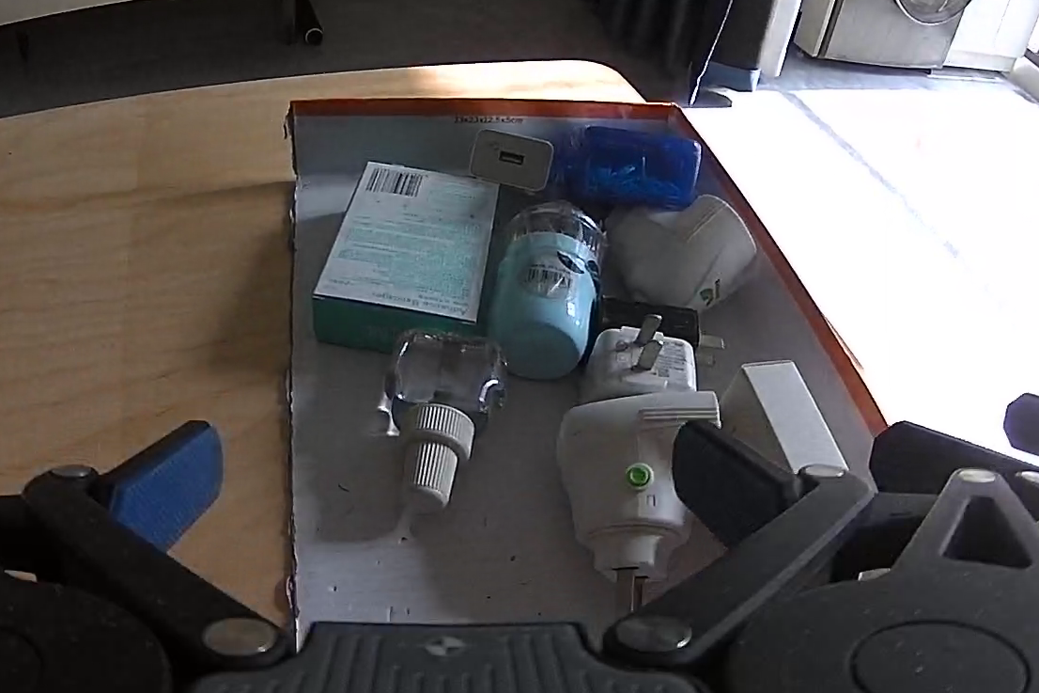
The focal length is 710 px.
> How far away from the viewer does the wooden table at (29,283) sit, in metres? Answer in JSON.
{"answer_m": 0.319}
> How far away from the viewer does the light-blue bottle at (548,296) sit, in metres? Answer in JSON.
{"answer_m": 0.281}
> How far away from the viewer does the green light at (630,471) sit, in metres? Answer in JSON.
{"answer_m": 0.221}
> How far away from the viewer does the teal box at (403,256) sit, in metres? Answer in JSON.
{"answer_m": 0.307}
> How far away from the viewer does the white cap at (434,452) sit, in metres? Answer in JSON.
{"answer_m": 0.248}
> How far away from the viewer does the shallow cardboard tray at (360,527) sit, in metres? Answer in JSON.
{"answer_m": 0.244}
